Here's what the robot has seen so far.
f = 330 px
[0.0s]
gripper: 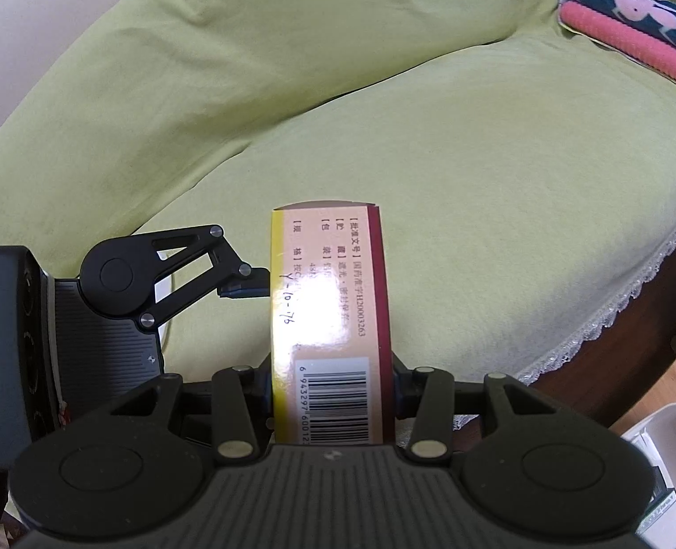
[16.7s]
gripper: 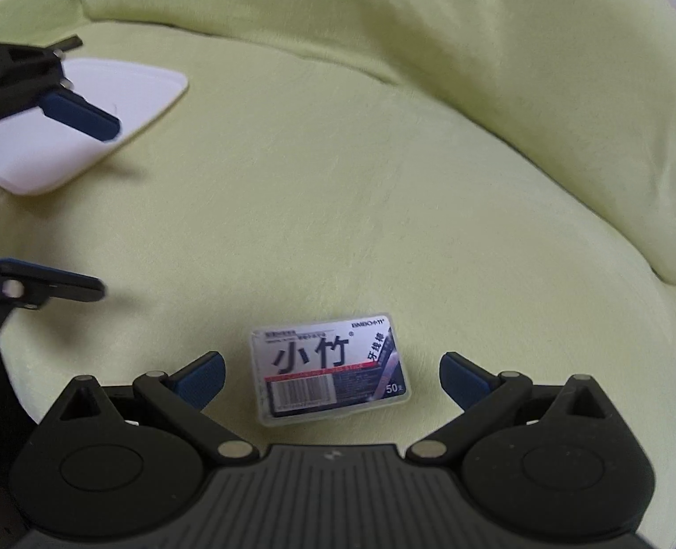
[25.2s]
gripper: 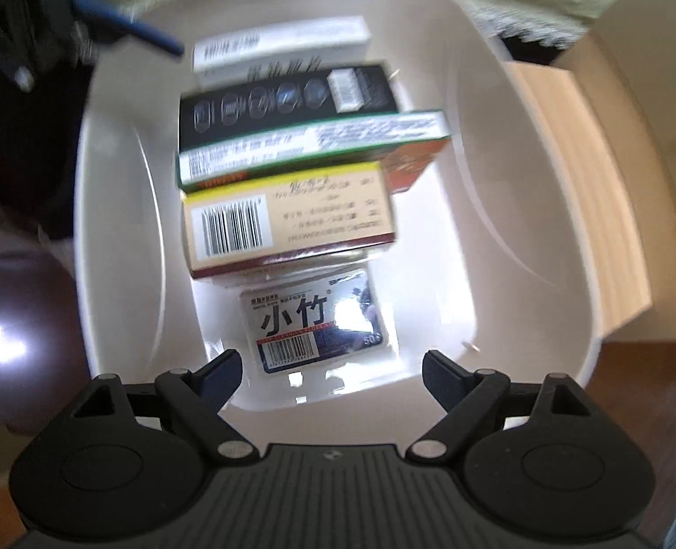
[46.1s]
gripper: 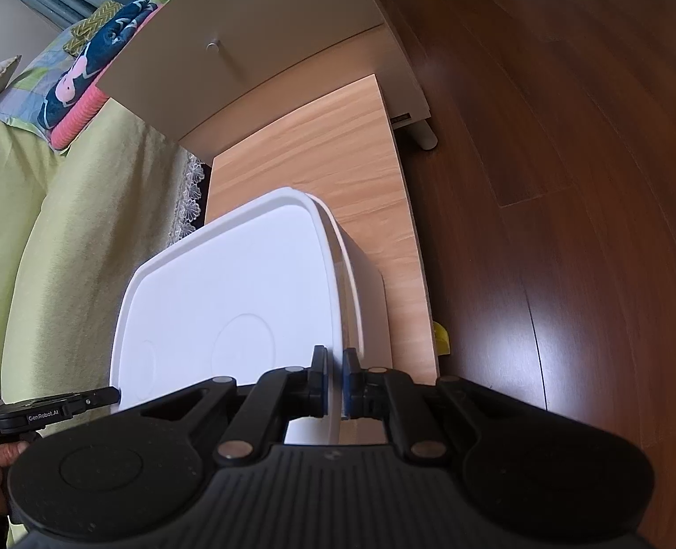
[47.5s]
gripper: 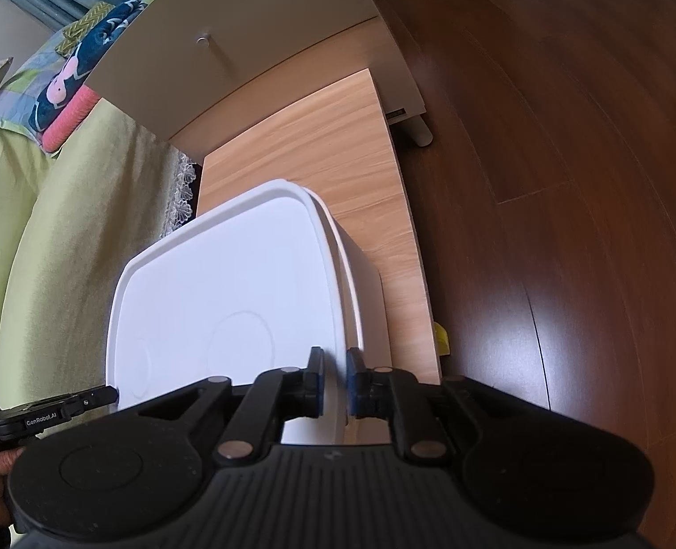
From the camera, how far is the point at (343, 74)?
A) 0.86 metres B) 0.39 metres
B) 0.39 metres
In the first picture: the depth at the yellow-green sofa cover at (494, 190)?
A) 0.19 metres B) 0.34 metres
B) 0.34 metres
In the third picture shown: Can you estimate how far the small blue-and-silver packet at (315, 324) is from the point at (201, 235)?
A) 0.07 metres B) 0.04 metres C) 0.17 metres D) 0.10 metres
D) 0.10 metres
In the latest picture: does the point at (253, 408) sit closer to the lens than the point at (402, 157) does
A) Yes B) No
A) Yes
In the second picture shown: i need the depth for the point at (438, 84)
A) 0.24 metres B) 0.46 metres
B) 0.46 metres
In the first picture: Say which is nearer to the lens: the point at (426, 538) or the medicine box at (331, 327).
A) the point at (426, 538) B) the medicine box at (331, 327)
A) the point at (426, 538)
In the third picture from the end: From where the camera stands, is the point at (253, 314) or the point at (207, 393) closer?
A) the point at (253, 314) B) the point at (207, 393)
B) the point at (207, 393)
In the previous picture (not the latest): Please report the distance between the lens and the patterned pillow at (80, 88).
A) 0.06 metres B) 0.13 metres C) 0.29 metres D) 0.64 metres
D) 0.64 metres
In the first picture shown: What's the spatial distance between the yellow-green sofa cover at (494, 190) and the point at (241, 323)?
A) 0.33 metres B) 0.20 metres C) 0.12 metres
A) 0.33 metres
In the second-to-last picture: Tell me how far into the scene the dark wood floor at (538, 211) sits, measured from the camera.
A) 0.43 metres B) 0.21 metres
A) 0.43 metres
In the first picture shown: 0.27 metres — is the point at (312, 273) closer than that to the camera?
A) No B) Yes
B) Yes
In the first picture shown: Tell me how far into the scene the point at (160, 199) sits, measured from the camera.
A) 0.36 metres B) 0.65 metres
B) 0.65 metres
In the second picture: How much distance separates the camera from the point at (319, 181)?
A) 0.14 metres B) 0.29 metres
B) 0.29 metres
